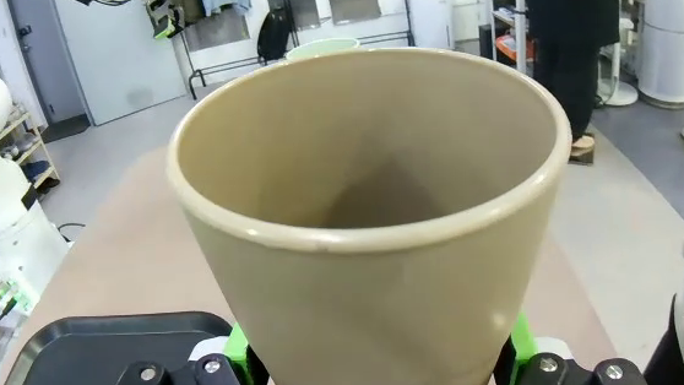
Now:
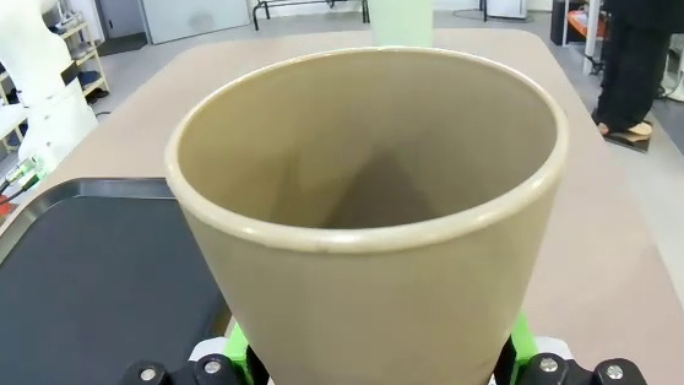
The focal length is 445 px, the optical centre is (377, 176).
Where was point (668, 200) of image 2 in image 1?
[621, 206]
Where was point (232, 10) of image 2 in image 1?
[168, 83]
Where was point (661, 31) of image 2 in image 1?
[589, 43]
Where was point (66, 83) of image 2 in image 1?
[28, 208]
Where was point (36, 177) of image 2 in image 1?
[13, 299]
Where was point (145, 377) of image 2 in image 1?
on the gripper
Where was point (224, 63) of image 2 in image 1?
hidden
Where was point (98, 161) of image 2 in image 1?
[78, 293]
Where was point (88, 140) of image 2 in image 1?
[62, 270]
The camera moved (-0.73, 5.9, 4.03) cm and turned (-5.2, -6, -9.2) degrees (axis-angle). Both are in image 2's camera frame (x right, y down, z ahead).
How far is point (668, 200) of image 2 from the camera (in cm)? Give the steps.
Same point in image 1: (621, 206)
Lens distortion: too large to triangulate
Estimated depth ≈ 156.7 cm
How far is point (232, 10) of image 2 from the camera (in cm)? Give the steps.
Same point in image 1: (168, 83)
Lens distortion: too large to triangulate
Estimated depth ≈ 374.6 cm
